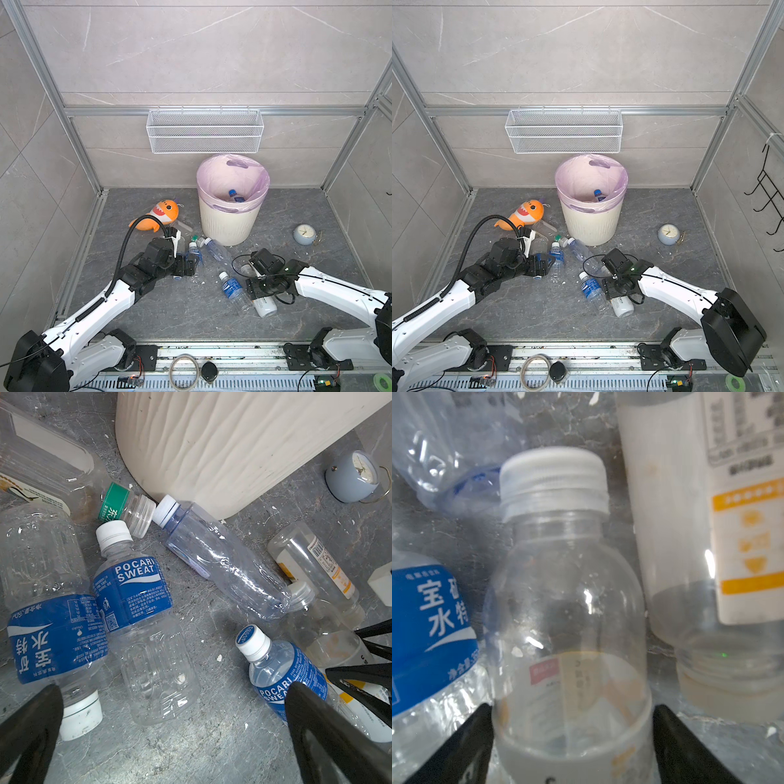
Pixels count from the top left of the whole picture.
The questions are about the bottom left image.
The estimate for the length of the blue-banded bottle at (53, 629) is 162 millimetres.
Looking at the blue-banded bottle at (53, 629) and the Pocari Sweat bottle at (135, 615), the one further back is the Pocari Sweat bottle.
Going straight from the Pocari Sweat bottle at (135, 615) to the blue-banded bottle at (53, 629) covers 56 millimetres.
